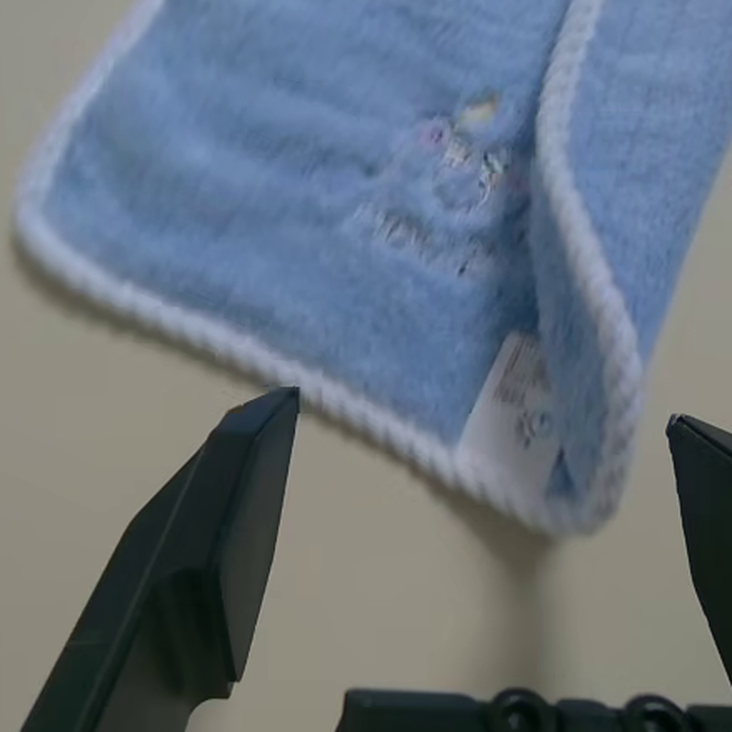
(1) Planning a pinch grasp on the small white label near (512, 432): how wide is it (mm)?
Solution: Approximately 20 millimetres.
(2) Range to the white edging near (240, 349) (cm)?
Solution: Approximately 16.9 centimetres.
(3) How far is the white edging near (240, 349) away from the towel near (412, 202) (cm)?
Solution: Approximately 6.0 centimetres.
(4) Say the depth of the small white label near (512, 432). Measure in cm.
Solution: Approximately 16.1 centimetres.
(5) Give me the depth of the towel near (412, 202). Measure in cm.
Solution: Approximately 17.8 centimetres.
